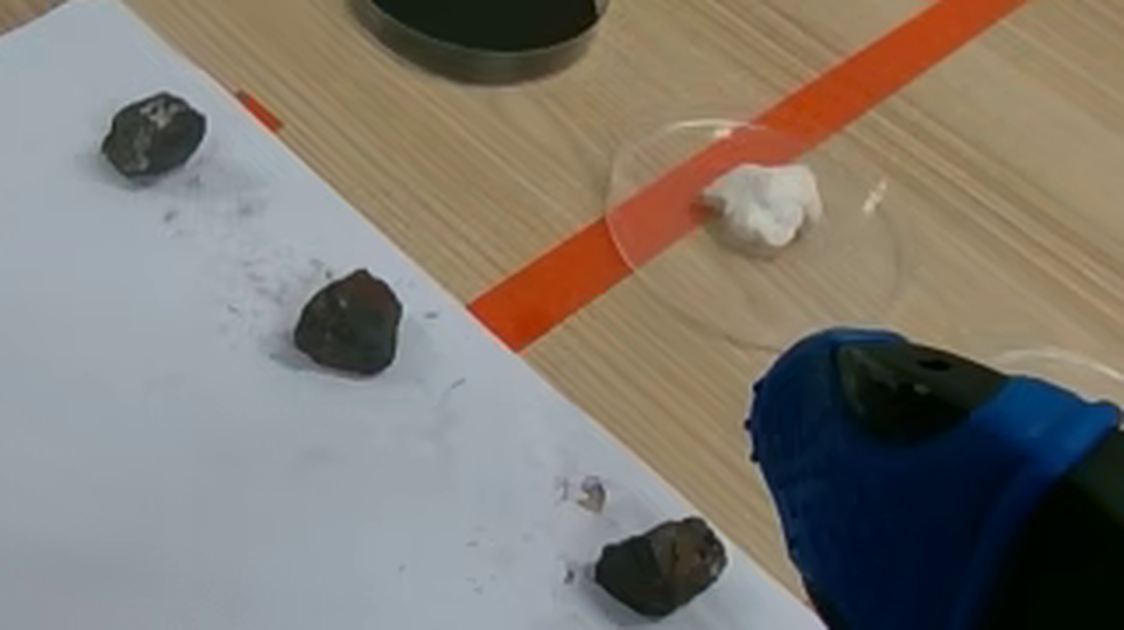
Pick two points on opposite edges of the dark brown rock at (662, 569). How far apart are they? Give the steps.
Real size ≈ 2.8 cm
Edges: (607, 591), (722, 547)
Size in pixels = sqrt((722 - 607)^2 + (591 - 547)^2) = 123 px
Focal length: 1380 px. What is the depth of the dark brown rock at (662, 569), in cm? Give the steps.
Depth = focal length * real size / size in pixels = 1380 * 2.8 / 123 = 31.4 cm
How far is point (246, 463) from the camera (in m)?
0.336
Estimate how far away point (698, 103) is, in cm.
44.4
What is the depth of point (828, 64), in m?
0.466
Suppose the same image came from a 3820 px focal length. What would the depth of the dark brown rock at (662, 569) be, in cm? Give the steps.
Depth = focal length * real size / size in pixels = 3820 * 2.8 / 123 = 87.0 cm
